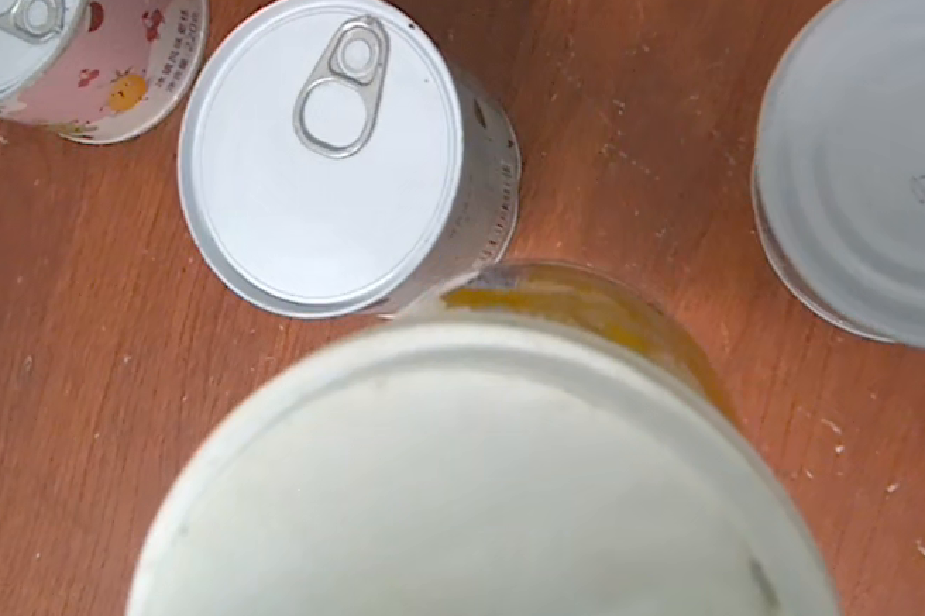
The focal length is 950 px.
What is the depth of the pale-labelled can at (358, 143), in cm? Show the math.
True size ≈ 7.9 cm
Edges: (189, 227), (478, 85)
Size in pixels = √((478 - 189)² + (227 - 85)²) = 322 px
Distance = focal length × true size / size in pixels = 950 × 7.9 / 322 = 23.3 cm
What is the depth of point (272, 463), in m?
0.085
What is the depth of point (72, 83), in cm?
27.1
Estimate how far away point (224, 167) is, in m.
0.238
